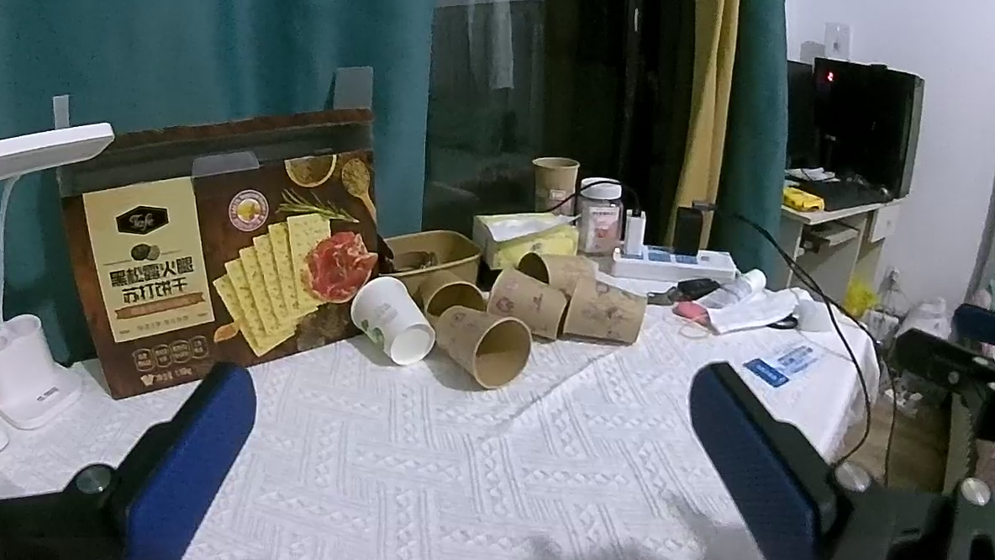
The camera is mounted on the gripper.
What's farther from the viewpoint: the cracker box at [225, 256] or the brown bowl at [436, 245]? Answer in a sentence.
Depth comparison of the cracker box at [225, 256] and the brown bowl at [436, 245]: the farther is the brown bowl.

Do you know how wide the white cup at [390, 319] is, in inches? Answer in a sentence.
The real-world width of the white cup at [390, 319] is close to 2.5 inches.

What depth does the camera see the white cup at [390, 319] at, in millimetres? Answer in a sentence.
The range from the camera to the white cup at [390, 319] is 532 millimetres.

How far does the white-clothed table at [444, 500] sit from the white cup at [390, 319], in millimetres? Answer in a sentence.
The white cup at [390, 319] and the white-clothed table at [444, 500] sit about 217 millimetres from each other.

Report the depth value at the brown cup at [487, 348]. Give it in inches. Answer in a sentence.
The estimated depth of the brown cup at [487, 348] from the camera is 20.6 inches.

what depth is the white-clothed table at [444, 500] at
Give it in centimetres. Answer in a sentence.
The z-distance from the camera to the white-clothed table at [444, 500] is 35.6 centimetres.

